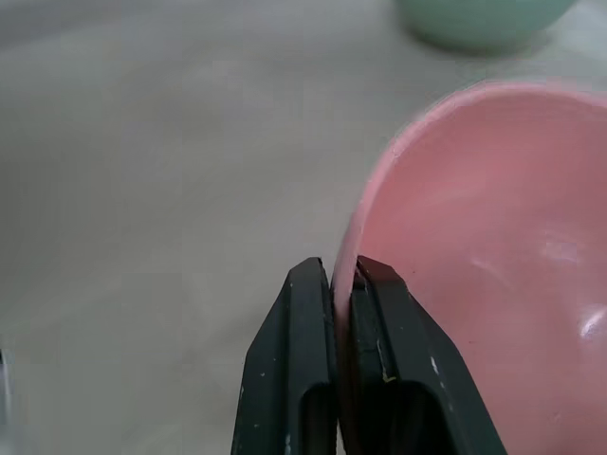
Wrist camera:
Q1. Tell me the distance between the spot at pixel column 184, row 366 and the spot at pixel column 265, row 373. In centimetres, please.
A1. 9.4 centimetres.

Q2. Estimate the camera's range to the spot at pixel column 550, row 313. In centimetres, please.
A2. 13.1 centimetres.

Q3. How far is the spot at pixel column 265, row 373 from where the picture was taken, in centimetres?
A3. 6.1 centimetres.

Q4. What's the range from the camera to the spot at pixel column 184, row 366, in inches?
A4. 5.6 inches.

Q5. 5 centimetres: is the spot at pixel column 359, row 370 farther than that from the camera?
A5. Yes.

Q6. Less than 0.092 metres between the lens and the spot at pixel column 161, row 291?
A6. No.

